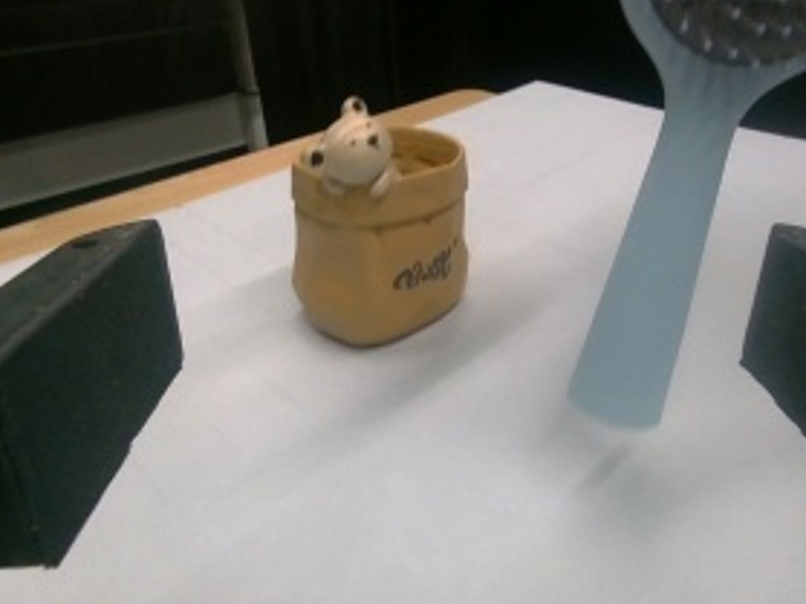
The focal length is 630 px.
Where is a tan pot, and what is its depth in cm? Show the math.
Location: (385, 249)
Edge pixels: (379, 119), (379, 345)
Size in pixels = 345 - 119 = 226 px
True size ~ 9.8 cm
Distance from the camera = focal length * true size / size in pixels = 630 * 9.8 / 226 = 27.3 cm
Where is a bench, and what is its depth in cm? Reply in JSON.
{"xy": [397, 518], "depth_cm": 20.7}
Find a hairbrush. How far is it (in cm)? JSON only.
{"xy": [686, 203], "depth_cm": 18.9}
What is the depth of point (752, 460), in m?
0.226
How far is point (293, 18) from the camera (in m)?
1.895
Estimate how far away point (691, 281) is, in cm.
19.6
